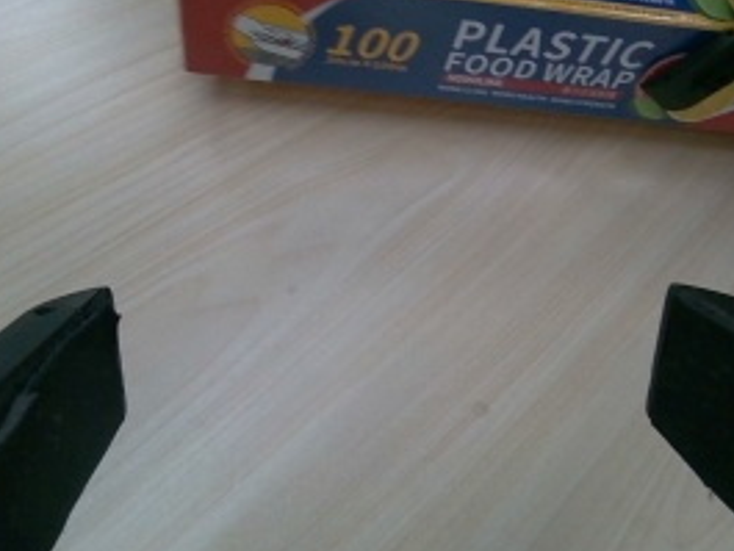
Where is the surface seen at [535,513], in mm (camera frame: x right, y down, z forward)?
(59, 83, 214)

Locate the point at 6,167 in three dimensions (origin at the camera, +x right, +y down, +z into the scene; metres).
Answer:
(-0.148, -0.045, 0.237)

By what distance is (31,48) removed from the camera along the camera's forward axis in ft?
0.881

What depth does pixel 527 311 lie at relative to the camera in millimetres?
253

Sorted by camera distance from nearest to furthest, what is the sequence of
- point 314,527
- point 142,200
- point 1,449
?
1. point 1,449
2. point 314,527
3. point 142,200

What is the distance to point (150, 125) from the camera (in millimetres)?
260

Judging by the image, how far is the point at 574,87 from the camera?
10.82 inches

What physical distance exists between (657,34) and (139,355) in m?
0.242

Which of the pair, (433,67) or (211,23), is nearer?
(211,23)

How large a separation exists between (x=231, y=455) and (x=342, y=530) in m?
0.044

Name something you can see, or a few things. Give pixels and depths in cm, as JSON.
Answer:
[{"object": "box", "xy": [513, 53], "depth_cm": 25.9}]

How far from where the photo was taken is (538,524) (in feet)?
0.696

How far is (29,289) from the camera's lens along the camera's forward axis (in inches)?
8.45

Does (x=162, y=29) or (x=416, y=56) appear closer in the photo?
(x=416, y=56)

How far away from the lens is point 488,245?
26.5 cm

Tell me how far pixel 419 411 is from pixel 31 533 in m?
0.168

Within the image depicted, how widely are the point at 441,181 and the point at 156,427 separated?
161 millimetres

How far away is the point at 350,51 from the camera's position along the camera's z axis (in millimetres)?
256
